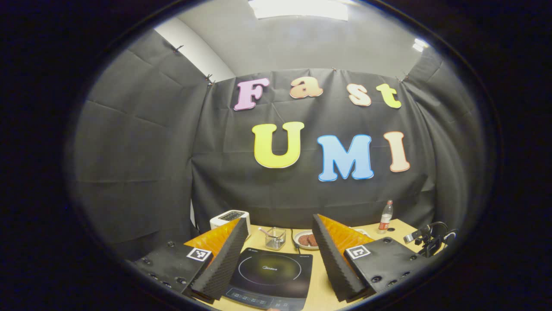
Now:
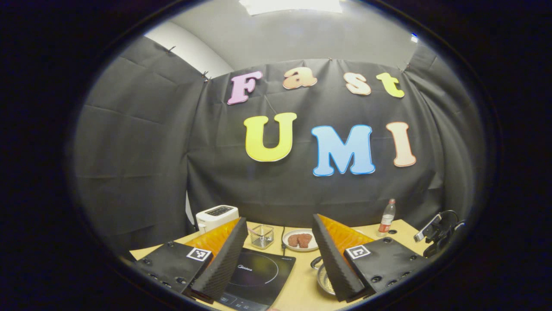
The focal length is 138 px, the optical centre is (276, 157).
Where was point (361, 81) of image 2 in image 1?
[362, 93]
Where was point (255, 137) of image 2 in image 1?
[263, 144]
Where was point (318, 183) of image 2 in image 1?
[323, 187]
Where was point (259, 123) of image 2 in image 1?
[267, 131]
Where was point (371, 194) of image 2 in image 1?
[370, 196]
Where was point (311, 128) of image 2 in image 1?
[317, 137]
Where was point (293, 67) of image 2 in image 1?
[299, 76]
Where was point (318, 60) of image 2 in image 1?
[323, 70]
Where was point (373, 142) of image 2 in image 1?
[372, 150]
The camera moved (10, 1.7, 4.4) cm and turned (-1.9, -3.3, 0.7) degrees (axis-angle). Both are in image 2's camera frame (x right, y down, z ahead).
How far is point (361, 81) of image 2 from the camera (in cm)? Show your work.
In image 1: (362, 93)
Lens distortion: too large to triangulate
Depth by eye ≈ 71.9 cm
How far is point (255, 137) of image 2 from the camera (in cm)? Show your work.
In image 1: (263, 144)
Lens distortion: small
Without the rotation = (263, 144) rotated by (1.9, 3.3, -0.7) degrees = (271, 140)
Disparity in x = 271 − 255 = 16 px
Pixels from centre = 271 − 276 = -5 px
Depth = (focal length × move right − pixels from centre × move ahead) ÷ disparity = (138 × 10 − (-5) × 4.4) ÷ 16 = (1380 − (-22)) ÷ 16 = 1402 ÷ 16 = 87.6 cm
